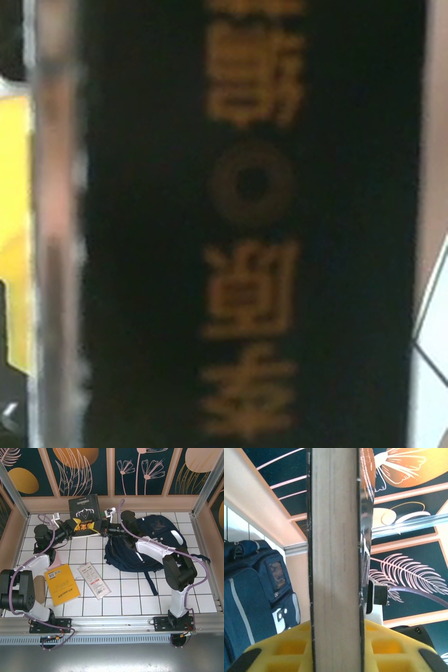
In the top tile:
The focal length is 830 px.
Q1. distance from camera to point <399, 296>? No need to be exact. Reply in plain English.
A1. From where the picture was taken, point <399, 296> is about 5 cm away.

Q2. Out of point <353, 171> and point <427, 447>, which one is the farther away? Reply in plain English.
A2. Comparing point <427, 447> and point <353, 171>, the more distant object is point <427, 447>.

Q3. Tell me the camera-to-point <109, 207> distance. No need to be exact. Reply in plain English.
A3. In camera coordinates, point <109, 207> has a depth of 4 cm.

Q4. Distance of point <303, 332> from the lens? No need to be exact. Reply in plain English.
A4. In camera coordinates, point <303, 332> has a depth of 5 cm.

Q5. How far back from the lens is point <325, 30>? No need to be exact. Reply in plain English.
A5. From where the picture was taken, point <325, 30> is about 5 cm away.

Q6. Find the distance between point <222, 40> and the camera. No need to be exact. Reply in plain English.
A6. From where the picture was taken, point <222, 40> is about 4 cm away.

